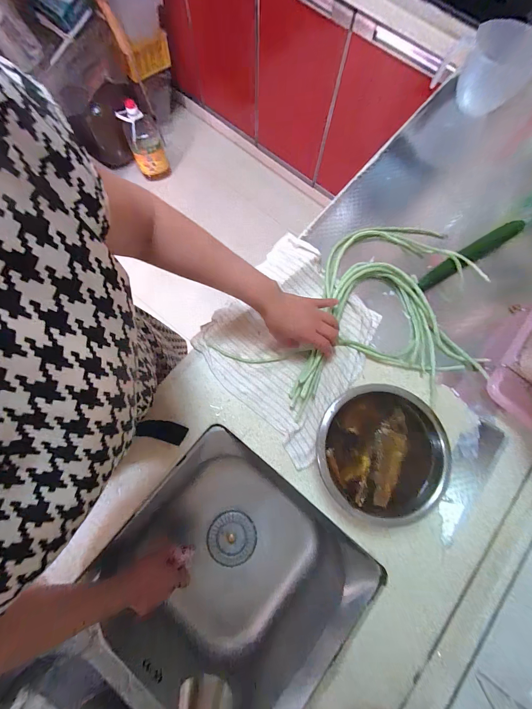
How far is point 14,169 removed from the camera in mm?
138

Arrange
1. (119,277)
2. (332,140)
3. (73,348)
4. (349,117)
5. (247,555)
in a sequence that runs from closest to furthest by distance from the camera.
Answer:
(73,348) < (119,277) < (247,555) < (349,117) < (332,140)

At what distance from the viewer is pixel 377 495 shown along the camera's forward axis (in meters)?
0.39

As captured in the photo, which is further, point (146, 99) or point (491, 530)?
point (146, 99)

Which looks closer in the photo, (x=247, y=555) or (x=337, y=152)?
(x=247, y=555)

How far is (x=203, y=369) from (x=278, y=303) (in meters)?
0.18

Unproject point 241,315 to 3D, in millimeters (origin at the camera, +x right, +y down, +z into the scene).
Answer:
(-46, -71, 497)

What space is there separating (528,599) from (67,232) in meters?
0.65

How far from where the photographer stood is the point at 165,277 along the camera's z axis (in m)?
1.01

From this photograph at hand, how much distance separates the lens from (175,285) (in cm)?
102.0

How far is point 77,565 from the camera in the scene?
399 mm

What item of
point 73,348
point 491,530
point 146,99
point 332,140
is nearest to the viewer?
point 73,348

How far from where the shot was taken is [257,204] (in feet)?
4.92

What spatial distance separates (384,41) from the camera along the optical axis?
0.78 metres

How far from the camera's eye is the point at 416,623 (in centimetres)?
41.0

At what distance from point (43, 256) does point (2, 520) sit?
0.562 feet

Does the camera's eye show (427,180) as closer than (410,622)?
No

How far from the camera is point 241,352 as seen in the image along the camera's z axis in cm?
48.9

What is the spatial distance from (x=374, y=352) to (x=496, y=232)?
35.8 cm

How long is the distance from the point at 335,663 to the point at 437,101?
3.776 feet

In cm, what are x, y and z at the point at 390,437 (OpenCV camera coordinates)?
(18.9, 12.7, 41.0)

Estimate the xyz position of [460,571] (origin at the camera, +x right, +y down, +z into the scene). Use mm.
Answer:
(307, 343, 428)

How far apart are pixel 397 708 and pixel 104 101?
80.74 inches
